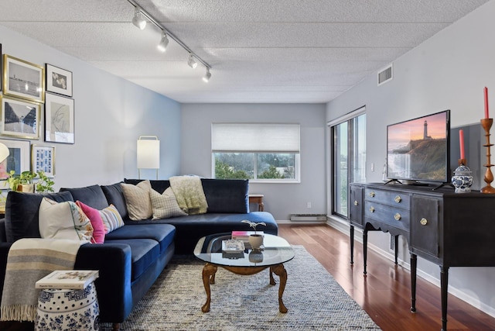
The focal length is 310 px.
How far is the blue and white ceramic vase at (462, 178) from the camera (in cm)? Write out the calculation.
Opposite edges: (462, 165), (462, 192)
Physical size ≈ 19.2 cm
Size in pixels = 192 - 165 = 27 px
Distance from the camera = focal length * physical size / size in pixels = 310 * 19.2 / 27 = 220.4 cm
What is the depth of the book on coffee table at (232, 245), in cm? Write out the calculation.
Opposite edges: (221, 245), (244, 245)
Physical size ≈ 19.7 cm
Size in pixels = 244 - 221 = 23 px
Distance from the camera = focal length * physical size / size in pixels = 310 * 19.7 / 23 = 265.5 cm
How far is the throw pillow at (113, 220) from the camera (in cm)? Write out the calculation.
Opposite edges: (105, 208), (116, 229)
Physical size ≈ 24.0 cm
Size in pixels = sqrt((116 - 105)^2 + (229 - 208)^2) = 24 px
Distance from the camera = focal length * physical size / size in pixels = 310 * 24.0 / 24 = 310.0 cm
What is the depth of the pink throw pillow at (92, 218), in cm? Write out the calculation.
Opposite edges: (79, 201), (96, 243)
Physical size ≈ 38.3 cm
Size in pixels = sqrt((96 - 79)^2 + (243 - 201)^2) = 45 px
Distance from the camera = focal length * physical size / size in pixels = 310 * 38.3 / 45 = 263.8 cm
